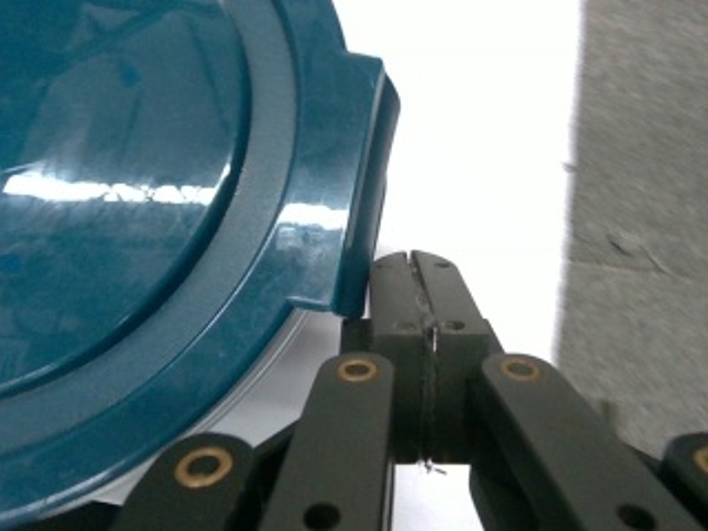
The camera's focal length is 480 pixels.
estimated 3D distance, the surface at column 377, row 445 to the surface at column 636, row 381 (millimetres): 875
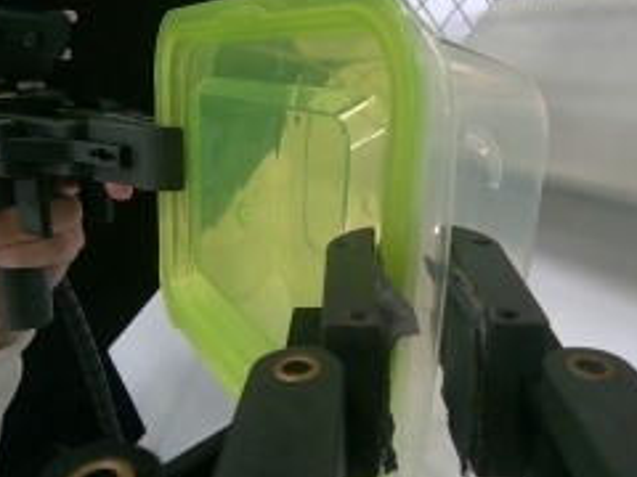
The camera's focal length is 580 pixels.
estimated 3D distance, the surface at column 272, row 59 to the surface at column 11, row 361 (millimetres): 261
